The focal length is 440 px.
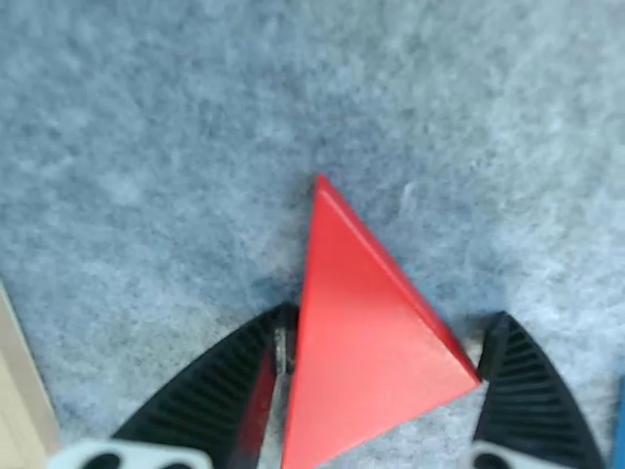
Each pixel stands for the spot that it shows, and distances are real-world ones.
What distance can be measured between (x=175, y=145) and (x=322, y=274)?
0.044 metres

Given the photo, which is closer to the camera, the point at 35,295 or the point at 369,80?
the point at 369,80

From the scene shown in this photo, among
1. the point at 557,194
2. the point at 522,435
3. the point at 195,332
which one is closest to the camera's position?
the point at 522,435

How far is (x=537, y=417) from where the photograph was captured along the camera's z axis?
0.273 feet

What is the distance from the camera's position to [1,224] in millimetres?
109

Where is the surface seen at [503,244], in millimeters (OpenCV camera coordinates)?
(43, 2, 107)

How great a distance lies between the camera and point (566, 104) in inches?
3.63

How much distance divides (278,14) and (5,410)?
134 millimetres

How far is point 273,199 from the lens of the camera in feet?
0.340

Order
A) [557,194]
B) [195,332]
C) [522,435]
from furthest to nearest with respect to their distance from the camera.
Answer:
[195,332]
[557,194]
[522,435]

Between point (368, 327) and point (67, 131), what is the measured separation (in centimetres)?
8.1

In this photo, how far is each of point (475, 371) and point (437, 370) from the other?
0.010 m

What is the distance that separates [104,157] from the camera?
0.329 feet

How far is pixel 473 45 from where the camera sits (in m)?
0.088

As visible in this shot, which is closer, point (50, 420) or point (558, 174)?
point (558, 174)

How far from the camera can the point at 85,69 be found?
0.301ft

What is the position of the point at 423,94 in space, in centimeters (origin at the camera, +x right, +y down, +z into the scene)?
(2.1, -2.9, 9.2)

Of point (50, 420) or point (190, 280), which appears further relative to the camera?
point (50, 420)

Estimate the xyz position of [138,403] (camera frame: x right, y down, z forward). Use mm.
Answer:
(-57, 51, 135)

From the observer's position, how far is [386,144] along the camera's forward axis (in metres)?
0.097

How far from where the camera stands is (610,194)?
0.101 meters

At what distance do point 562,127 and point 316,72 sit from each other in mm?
53

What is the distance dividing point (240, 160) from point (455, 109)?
48 millimetres
